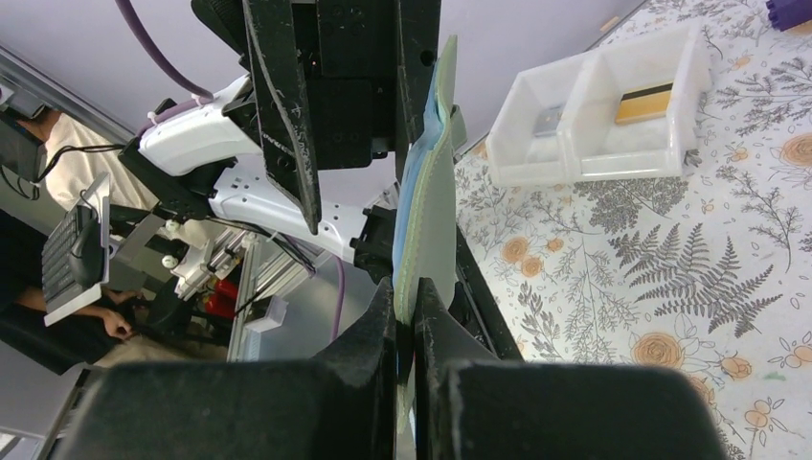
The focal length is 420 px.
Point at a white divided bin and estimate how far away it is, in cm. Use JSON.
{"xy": [596, 149], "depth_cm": 51.9}
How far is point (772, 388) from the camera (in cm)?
30.5
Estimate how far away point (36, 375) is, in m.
1.75
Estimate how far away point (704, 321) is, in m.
0.36
